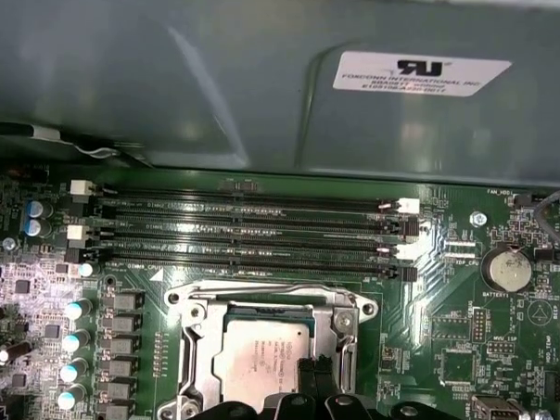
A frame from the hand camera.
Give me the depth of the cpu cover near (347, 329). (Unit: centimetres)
16.9 cm, roughly.
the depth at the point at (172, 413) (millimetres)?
Roughly 172 mm from the viewpoint.
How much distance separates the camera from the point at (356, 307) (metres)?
0.172 m, roughly.
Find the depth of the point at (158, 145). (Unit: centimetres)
15.7 cm, roughly.
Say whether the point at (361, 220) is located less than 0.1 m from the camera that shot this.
No.
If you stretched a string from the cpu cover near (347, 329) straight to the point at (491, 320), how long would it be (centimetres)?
It comes to 7.2 cm.
